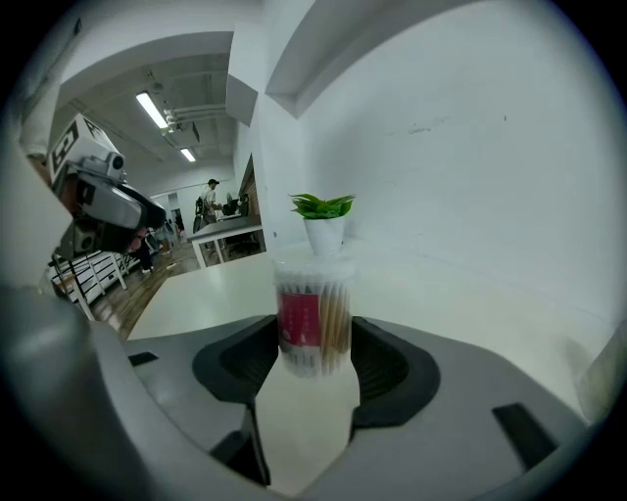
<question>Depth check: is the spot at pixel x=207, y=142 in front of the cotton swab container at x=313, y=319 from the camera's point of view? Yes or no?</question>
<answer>no</answer>
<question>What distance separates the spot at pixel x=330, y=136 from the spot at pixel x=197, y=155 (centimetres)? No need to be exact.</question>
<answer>584 cm</answer>
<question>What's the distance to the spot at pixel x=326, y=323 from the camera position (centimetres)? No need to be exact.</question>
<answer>8 cm</answer>
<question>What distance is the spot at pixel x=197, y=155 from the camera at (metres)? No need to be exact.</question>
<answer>3.70 m</answer>
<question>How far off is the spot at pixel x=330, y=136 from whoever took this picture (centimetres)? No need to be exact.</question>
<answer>47 cm</answer>
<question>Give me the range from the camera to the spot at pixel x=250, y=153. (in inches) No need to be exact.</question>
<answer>51 in</answer>
